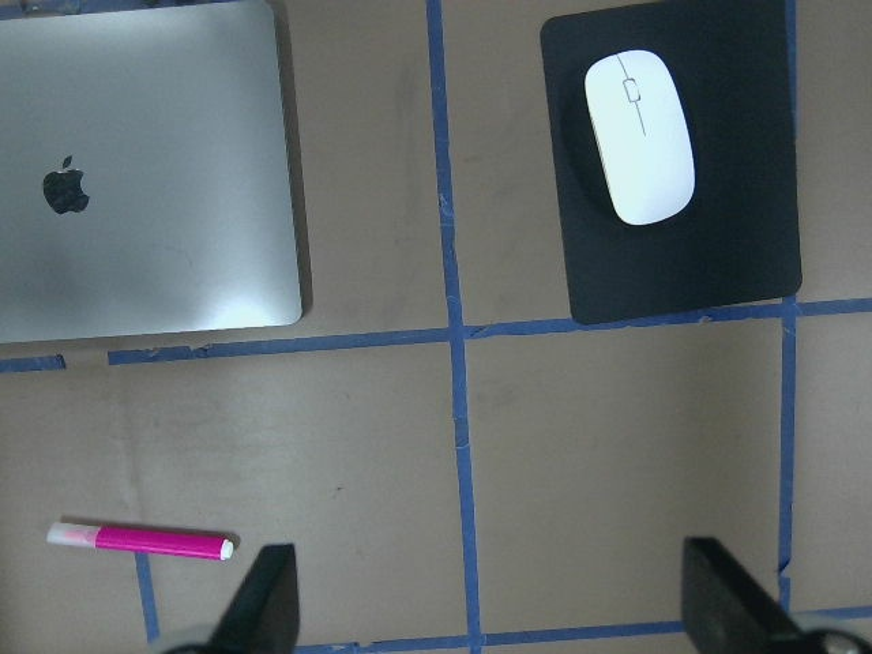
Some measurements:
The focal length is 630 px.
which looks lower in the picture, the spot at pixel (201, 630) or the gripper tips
The spot at pixel (201, 630) is lower in the picture.
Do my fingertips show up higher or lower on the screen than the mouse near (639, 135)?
The fingertips are lower in the photo.
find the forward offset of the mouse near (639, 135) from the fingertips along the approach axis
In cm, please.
26.1 centimeters from the fingertips.
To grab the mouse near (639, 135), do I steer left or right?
Confirmed: right.
